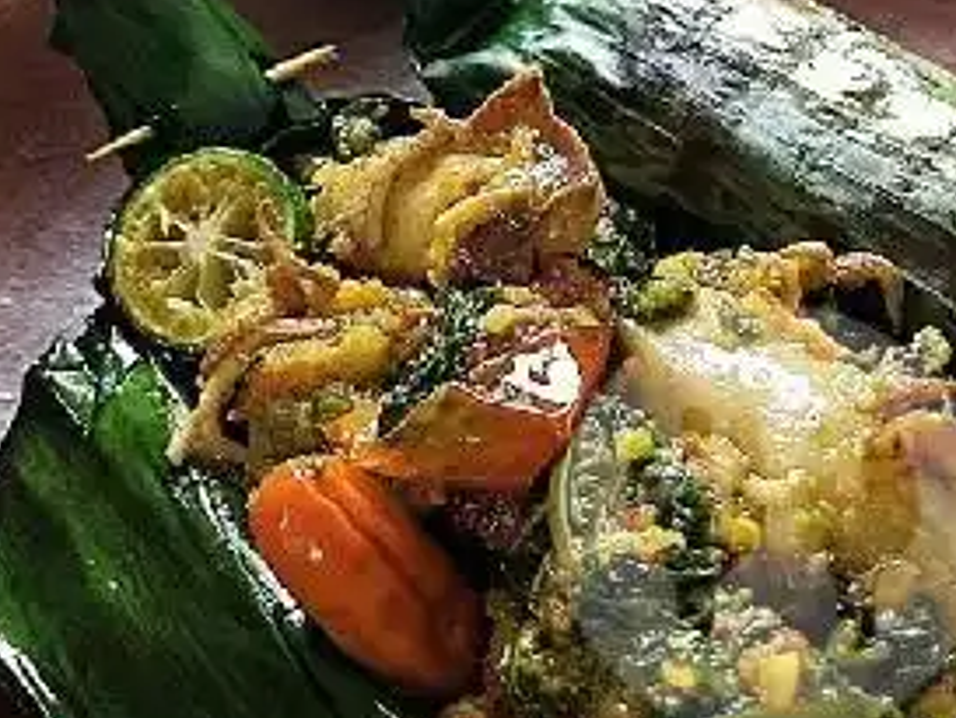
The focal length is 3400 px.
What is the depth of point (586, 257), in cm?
43.4
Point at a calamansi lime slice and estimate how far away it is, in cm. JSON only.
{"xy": [201, 239], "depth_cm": 45.6}
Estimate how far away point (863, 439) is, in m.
0.397
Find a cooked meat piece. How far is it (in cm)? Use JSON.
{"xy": [891, 492], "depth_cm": 39.3}
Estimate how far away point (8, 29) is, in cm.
50.5
